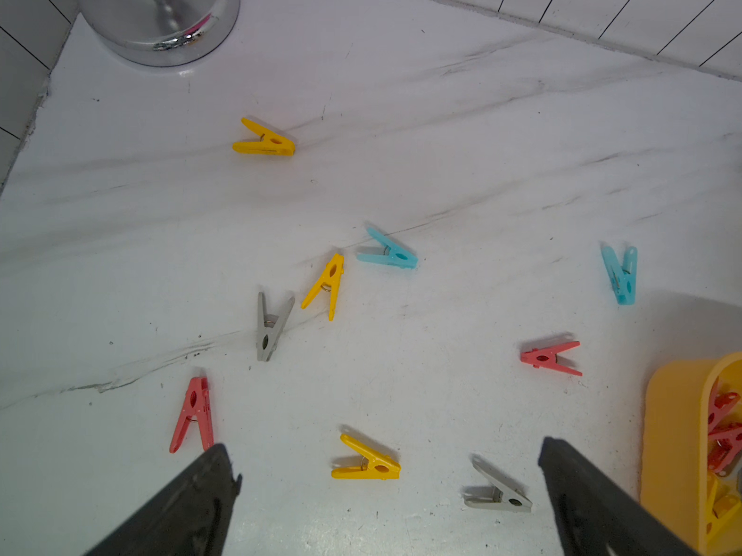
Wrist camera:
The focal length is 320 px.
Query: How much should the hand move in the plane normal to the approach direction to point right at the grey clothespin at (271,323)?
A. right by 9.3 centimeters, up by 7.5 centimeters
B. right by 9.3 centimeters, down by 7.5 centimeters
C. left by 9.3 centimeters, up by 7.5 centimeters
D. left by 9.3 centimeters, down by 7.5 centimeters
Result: D
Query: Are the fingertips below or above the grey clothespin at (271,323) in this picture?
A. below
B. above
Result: A
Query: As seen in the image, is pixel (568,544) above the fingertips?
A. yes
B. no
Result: B
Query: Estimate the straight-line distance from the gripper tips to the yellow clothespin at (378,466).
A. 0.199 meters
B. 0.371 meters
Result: A
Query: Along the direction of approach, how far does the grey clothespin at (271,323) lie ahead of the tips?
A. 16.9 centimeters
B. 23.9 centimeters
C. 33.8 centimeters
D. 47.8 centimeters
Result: A
